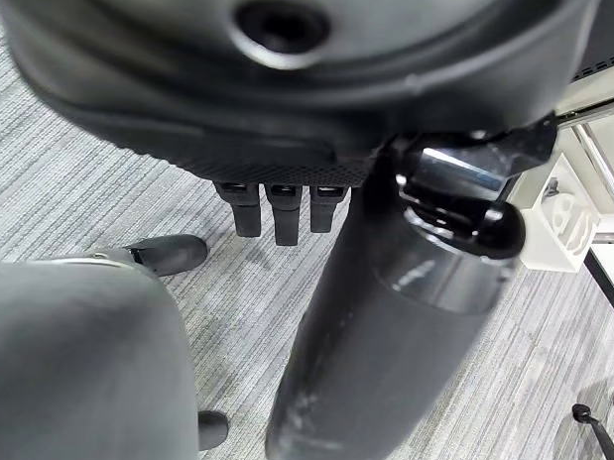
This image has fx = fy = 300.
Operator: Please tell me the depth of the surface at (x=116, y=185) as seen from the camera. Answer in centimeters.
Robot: 56.3
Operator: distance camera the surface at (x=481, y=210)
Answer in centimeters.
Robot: 5.5
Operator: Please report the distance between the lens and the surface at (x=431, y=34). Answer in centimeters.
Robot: 4.1
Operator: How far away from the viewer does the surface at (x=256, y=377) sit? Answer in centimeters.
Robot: 64.3
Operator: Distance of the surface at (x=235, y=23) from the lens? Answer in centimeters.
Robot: 4.4
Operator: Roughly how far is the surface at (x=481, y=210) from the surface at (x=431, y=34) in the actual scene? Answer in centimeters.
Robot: 3.1
